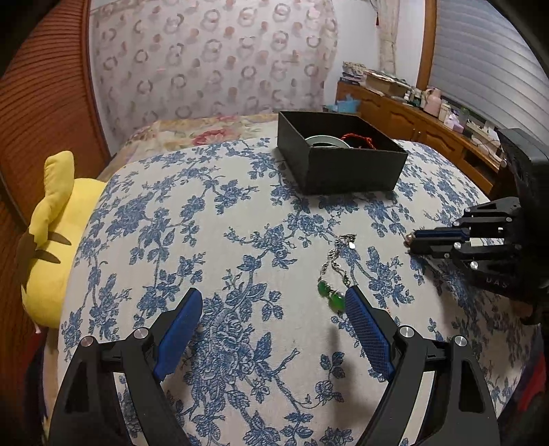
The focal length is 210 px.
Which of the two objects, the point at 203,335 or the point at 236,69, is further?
the point at 236,69

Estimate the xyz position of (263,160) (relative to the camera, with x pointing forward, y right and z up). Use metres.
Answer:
(0.268, -0.014, 0.097)

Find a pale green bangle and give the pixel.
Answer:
(326, 140)

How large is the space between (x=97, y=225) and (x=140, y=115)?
199.2cm

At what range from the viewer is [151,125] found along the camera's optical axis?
101.3 cm

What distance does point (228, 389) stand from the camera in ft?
0.320

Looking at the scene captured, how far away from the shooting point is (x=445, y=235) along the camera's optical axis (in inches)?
5.71

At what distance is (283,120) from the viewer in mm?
239

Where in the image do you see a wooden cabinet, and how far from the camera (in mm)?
(411, 116), 1128 mm

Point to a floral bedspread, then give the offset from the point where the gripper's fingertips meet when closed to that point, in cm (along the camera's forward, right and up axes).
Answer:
(205, 134), offset (90.0, -37.7, 58.1)

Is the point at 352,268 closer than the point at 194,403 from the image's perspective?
No

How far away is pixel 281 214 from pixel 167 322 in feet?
0.466

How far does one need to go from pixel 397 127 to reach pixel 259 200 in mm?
1660

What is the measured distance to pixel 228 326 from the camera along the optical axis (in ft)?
0.412

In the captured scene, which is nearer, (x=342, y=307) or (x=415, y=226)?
(x=342, y=307)

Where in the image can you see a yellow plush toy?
(51, 240)

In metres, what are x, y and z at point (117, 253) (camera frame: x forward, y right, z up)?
(0.158, -0.146, -0.019)

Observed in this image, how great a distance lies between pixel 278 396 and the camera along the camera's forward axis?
3.80 inches

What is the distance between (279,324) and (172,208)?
15.5 centimetres

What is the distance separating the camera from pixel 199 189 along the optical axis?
22.1cm

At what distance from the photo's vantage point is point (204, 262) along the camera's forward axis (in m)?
0.158

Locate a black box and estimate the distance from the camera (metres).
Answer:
(343, 171), 0.201 metres
